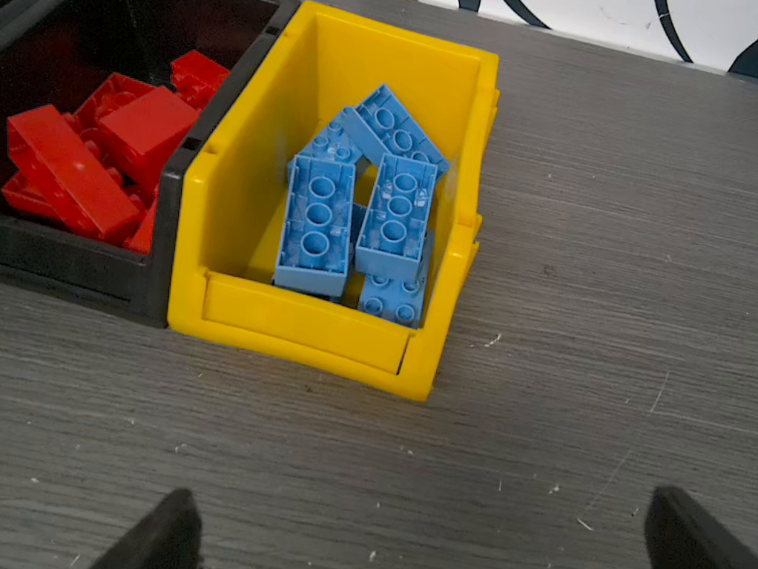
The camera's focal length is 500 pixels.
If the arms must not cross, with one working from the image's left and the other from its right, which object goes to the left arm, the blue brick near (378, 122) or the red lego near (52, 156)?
the red lego

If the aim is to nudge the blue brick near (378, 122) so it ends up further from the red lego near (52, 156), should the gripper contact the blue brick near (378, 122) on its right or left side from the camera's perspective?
left

